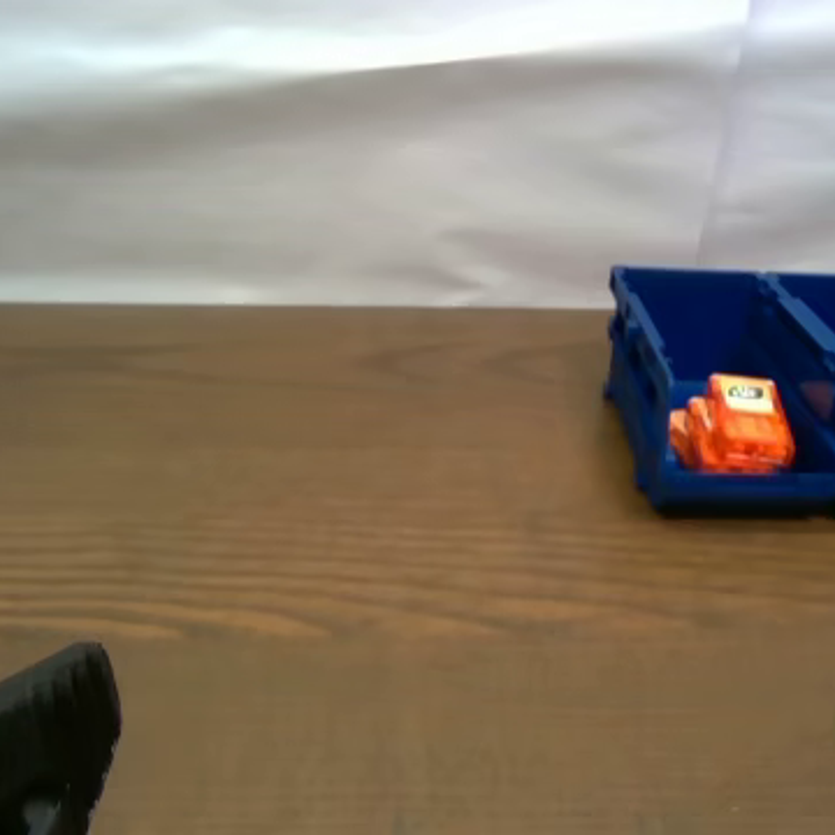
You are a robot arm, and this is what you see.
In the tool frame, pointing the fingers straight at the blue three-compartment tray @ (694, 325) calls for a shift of 12.6 centimetres right and 9.3 centimetres down.
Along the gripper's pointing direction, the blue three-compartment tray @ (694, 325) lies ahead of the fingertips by 41.2 centimetres.
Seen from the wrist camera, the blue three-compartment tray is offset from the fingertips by 12.6 centimetres right.
